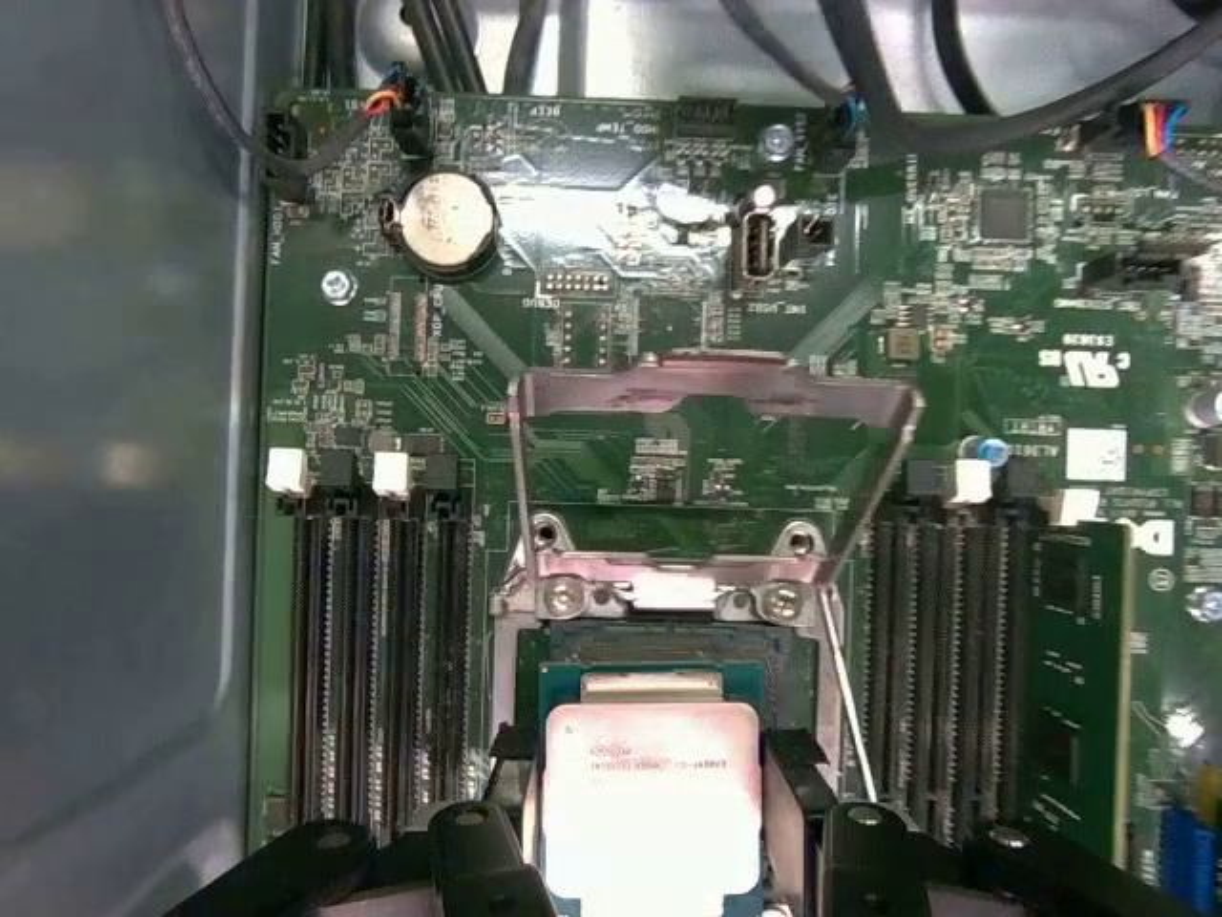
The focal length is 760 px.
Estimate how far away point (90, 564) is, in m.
0.11
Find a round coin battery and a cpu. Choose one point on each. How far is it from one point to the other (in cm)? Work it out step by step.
Round coin battery: at (443, 218), depth ~ 16.0 cm
Cpu: at (650, 791), depth ~ 14.3 cm
Difference across the image ~ 12.2 cm
Depth difference = 16.0 - 14.3 = 1.7 cm
Straight-line distance = sqrt(difference across the image**2 + depth difference**2) = sqrt(12.2**2 + 1.7**2) = 12.3 cm
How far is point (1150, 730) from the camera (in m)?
0.17
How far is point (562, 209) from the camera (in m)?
0.17
